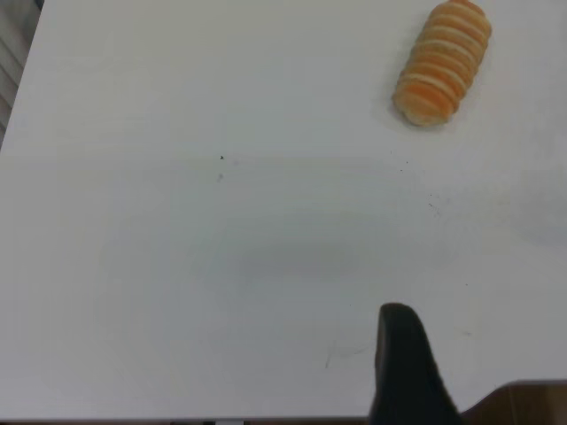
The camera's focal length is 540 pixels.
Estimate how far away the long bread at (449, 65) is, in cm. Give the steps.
Physical size: about 6.5 cm
Edges: (411, 49), (474, 77)
Apparent size = sqrt((474 - 411)^2 + (77 - 49)^2) = 69 px
Distance = focal length * physical size / apparent size = 540 * 6.5 / 69 = 50.9 cm
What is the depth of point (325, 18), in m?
0.583
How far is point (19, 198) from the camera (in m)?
0.501
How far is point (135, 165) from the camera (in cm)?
51.1
